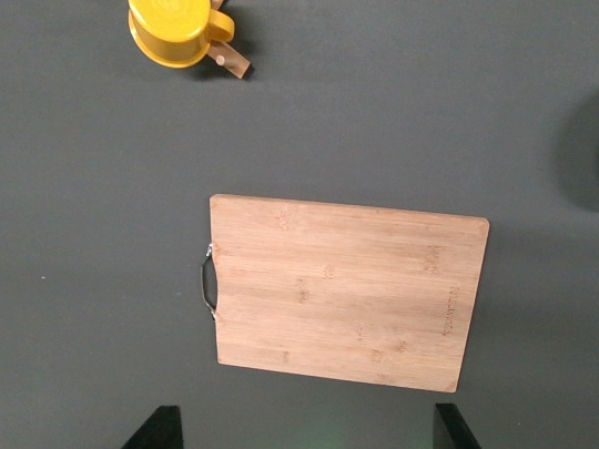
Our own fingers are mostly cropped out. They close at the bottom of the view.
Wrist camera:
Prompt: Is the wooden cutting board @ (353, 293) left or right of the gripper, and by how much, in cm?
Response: Around 3.1 cm to the right.

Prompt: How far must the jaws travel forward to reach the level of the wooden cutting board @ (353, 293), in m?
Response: 0.378 m.

